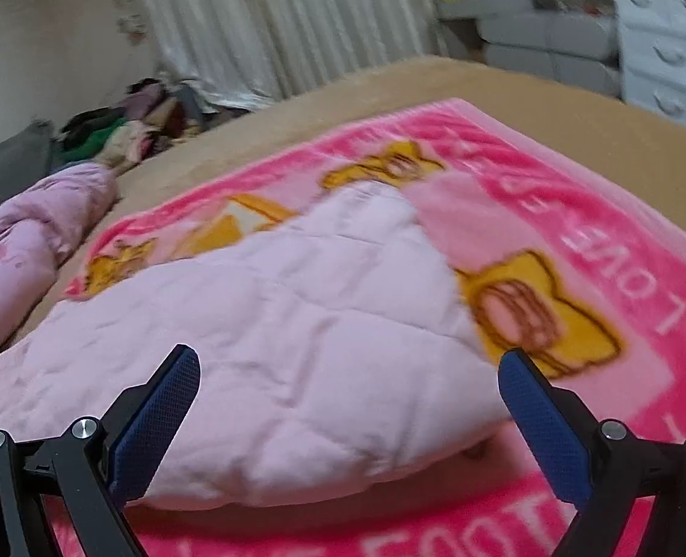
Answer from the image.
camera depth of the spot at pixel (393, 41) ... 8 feet
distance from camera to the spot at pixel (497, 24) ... 5 feet
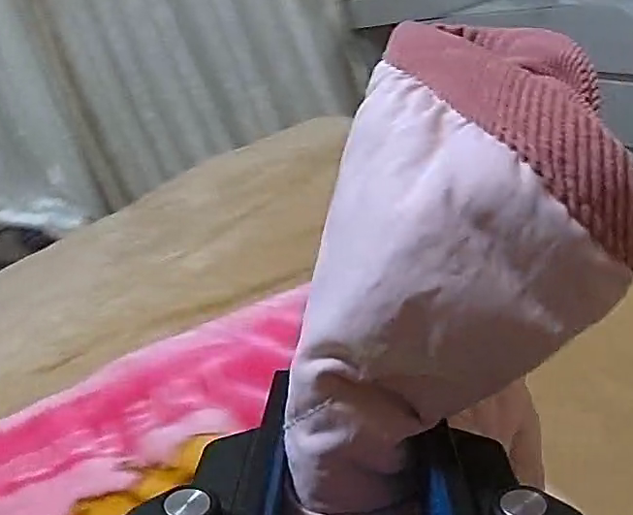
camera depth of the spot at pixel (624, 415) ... 1 foot
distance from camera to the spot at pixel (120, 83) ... 8 feet
